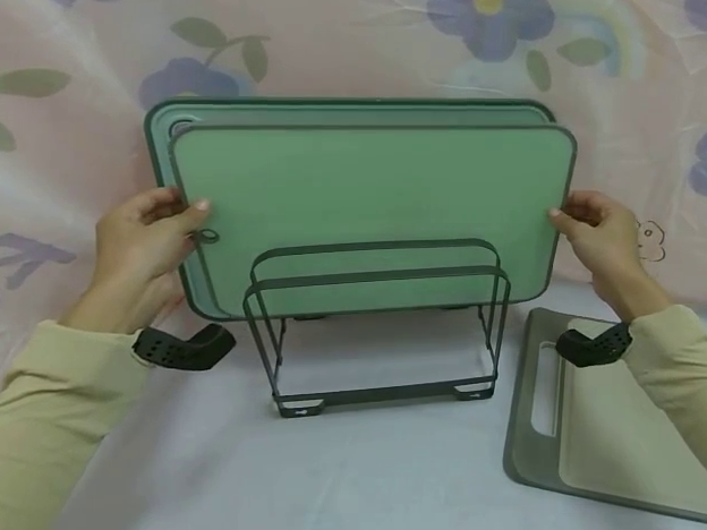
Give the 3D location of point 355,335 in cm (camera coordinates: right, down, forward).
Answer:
(0.6, 9.8, 69.7)

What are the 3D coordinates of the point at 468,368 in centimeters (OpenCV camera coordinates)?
(13.7, 13.7, 63.2)

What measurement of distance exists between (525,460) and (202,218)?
15.65 inches

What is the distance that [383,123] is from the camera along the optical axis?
0.492 meters

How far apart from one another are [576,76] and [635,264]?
213mm

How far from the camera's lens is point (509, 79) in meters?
0.492

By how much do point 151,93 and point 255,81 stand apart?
108 mm

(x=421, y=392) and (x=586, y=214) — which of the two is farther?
(x=421, y=392)

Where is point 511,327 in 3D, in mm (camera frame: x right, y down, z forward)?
(204, 93, 677)

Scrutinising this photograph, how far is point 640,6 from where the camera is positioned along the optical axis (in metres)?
0.385

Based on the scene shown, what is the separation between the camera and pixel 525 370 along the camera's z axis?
603 mm

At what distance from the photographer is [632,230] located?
1.416 feet

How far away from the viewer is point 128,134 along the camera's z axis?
550 mm

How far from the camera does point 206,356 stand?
16.58 inches

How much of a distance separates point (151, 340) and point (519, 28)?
41.0 cm

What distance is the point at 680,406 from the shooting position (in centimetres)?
34.2

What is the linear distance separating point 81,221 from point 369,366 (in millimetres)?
334

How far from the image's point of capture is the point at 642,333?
14.53 inches

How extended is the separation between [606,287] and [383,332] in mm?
335
